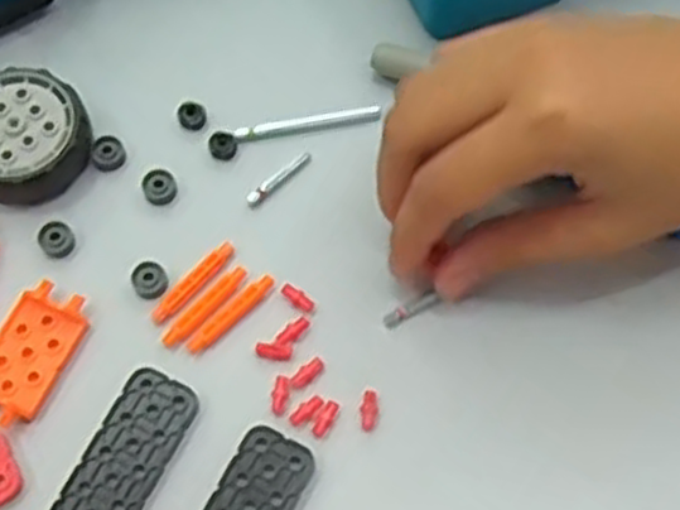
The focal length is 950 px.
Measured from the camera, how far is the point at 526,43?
28.2 cm

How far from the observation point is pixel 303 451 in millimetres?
310

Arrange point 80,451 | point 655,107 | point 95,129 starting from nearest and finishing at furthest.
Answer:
point 655,107, point 80,451, point 95,129

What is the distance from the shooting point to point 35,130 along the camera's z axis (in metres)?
0.339

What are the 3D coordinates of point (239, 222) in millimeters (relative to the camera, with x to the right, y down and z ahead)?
(-37, -12, 344)

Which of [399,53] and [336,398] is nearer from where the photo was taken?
[336,398]

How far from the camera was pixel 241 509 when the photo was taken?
11.90 inches

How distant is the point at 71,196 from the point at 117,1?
88mm

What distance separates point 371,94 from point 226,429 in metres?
0.139

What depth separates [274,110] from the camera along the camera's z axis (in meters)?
0.359

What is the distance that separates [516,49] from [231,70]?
0.423 ft

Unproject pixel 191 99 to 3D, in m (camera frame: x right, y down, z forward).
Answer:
(-0.057, -0.060, 0.360)

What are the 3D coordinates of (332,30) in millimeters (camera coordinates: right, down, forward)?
(-3, -89, 377)

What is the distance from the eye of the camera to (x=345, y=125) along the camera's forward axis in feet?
1.169

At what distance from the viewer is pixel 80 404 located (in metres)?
0.314

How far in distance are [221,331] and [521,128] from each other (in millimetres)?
125

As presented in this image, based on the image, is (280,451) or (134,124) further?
(134,124)

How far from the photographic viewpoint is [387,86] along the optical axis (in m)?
0.363

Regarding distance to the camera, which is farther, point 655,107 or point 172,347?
point 172,347

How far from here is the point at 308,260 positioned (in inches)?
13.37

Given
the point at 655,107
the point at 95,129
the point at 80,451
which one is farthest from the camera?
the point at 95,129

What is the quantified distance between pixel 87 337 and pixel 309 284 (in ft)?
0.260

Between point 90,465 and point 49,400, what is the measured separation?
2.7cm
